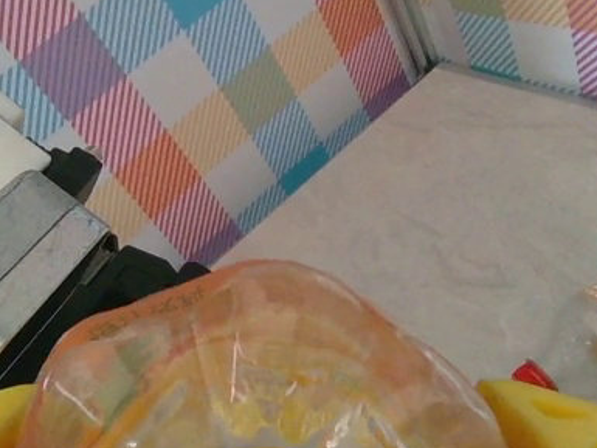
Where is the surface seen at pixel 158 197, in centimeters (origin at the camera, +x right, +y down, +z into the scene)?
(-18.2, -3.5, 78.3)

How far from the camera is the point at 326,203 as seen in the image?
2.559 ft

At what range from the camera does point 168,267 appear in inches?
7.89

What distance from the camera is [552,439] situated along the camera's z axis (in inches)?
2.95

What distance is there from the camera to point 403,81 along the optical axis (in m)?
0.944

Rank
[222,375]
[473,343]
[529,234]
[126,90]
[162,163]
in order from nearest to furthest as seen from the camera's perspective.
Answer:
[222,375]
[473,343]
[529,234]
[126,90]
[162,163]

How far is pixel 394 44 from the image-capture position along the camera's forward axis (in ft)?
2.962

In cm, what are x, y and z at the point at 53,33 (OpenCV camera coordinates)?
(-26.5, -20.6, 62.9)

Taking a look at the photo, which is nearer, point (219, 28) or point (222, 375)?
point (222, 375)

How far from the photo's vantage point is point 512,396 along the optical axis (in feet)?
0.282

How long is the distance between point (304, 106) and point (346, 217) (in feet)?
0.651

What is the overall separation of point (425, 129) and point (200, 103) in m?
0.291

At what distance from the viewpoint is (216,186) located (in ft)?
2.710

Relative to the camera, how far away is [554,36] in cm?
70.5

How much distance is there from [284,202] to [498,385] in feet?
2.396

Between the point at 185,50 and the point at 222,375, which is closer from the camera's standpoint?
the point at 222,375

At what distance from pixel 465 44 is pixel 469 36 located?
0.066ft

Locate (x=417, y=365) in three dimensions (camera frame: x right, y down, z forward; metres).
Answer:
(0.013, 0.015, 0.069)

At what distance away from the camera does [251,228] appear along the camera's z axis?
0.892 m

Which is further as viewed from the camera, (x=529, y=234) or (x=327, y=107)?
(x=327, y=107)

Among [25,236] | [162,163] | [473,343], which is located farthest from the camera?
[162,163]

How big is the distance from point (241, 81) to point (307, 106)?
0.118 metres

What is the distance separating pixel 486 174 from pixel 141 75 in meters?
0.414
